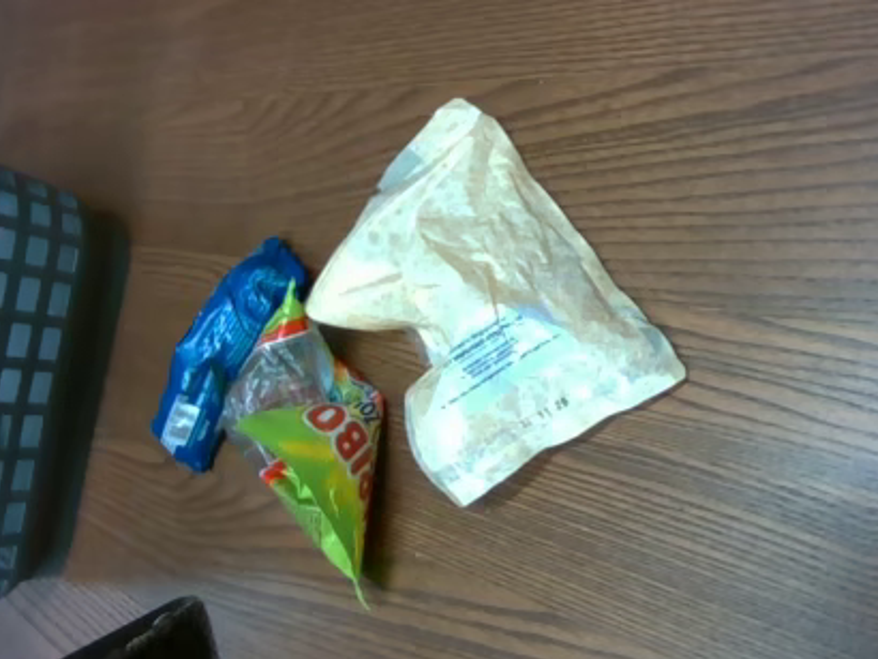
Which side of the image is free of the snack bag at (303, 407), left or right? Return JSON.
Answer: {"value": "right"}
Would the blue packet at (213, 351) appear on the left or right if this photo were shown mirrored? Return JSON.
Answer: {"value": "right"}
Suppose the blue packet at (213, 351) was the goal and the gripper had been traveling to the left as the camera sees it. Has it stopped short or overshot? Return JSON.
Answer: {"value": "stopped short"}
